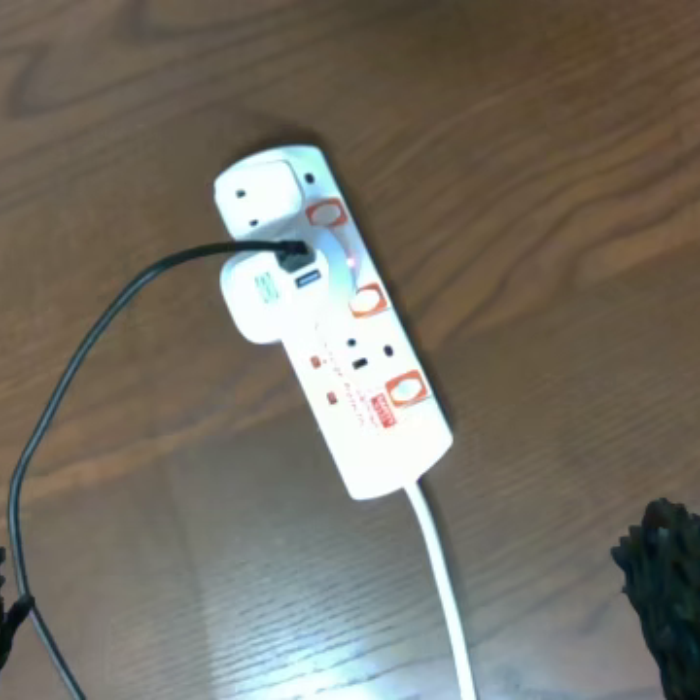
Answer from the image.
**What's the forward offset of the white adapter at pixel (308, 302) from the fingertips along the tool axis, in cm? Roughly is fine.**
About 24 cm

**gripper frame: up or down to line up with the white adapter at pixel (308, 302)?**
Down

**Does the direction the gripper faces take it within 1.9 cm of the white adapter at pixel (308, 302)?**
No

